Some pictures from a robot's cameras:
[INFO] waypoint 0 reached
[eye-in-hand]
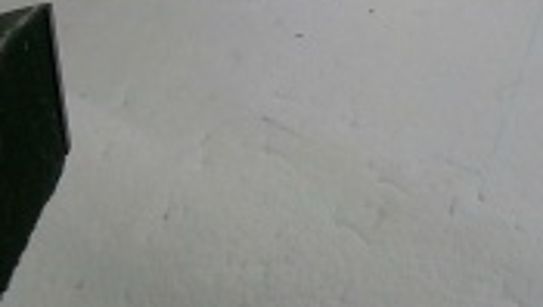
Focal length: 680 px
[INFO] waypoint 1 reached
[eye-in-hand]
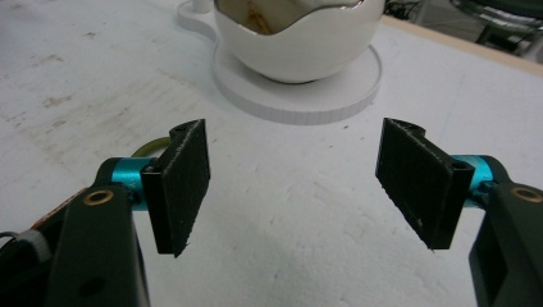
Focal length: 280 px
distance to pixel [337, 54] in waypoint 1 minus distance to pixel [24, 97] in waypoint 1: -0.040m
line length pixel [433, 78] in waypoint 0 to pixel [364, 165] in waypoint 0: 0.043m
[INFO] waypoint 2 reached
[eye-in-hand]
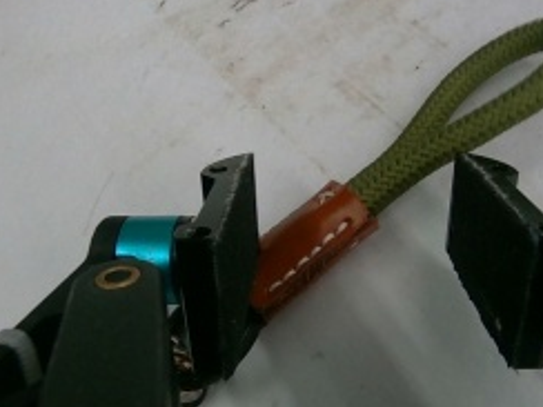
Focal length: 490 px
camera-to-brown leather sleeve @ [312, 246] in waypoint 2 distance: 0.108m
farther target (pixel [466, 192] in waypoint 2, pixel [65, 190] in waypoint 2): pixel [65, 190] in waypoint 2
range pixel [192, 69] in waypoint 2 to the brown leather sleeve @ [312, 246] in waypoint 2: 0.077m
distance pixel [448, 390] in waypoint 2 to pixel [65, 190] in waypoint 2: 0.118m
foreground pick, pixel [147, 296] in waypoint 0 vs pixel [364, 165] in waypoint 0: pixel [147, 296] in waypoint 0
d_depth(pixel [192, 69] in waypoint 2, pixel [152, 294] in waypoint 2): 0.088m
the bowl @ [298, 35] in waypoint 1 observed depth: 0.182m
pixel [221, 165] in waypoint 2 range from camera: 0.099m
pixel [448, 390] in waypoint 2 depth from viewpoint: 0.095m
